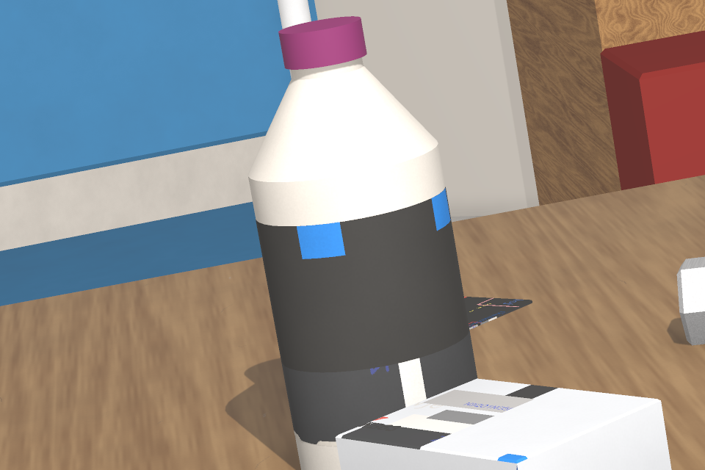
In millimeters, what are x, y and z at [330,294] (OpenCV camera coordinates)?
(-8, 21, 996)

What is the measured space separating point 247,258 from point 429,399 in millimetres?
1403

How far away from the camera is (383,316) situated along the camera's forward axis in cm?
99.6

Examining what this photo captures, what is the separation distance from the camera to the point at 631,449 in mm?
939

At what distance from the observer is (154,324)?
1.327 meters

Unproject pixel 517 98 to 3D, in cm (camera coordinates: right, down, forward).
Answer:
(27.0, -22.3, 463.3)

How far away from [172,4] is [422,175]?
1.618 metres

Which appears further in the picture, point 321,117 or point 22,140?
point 22,140

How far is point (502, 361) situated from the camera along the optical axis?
1149mm

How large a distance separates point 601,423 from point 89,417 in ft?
1.019

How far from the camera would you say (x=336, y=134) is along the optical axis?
99.2 cm

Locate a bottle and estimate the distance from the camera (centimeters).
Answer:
(355, 245), 99.1 centimeters

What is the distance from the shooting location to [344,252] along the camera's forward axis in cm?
99.1

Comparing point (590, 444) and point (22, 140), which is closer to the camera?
point (590, 444)

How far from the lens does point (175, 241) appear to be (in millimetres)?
2526

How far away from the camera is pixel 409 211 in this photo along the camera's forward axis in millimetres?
995

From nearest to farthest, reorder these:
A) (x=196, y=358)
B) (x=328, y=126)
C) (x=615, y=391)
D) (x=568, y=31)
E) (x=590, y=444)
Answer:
(x=590, y=444), (x=328, y=126), (x=615, y=391), (x=196, y=358), (x=568, y=31)

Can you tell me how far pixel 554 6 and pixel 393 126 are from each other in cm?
288.0
